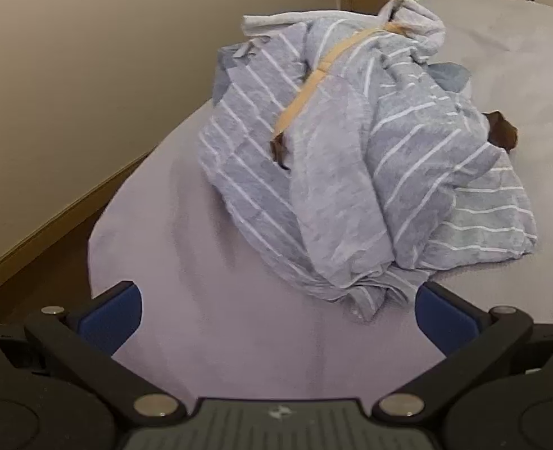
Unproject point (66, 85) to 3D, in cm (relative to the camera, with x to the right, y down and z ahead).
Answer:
(-74.2, -47.4, 127.0)

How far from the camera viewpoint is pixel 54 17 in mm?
1118

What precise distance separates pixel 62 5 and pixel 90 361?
145.9 centimetres

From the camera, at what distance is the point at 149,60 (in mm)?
1524

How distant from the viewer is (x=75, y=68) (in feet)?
4.162

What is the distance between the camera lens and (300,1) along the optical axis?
6.963 feet

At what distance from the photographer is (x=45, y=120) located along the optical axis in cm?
125.3

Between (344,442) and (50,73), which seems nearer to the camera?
(344,442)

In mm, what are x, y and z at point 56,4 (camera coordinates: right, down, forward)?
(-742, -712, 1102)

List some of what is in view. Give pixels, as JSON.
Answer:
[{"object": "tan strap", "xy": [316, 78]}, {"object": "bed", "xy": [232, 331]}]

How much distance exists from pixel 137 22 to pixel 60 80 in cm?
38.8

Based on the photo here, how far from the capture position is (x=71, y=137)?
4.493ft

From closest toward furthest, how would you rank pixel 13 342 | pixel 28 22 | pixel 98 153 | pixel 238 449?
pixel 238 449 < pixel 13 342 < pixel 28 22 < pixel 98 153

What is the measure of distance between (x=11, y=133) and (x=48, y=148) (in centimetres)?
16.4

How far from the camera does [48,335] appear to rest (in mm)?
81

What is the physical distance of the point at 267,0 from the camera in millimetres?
1933

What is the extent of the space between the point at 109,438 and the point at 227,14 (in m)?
1.988
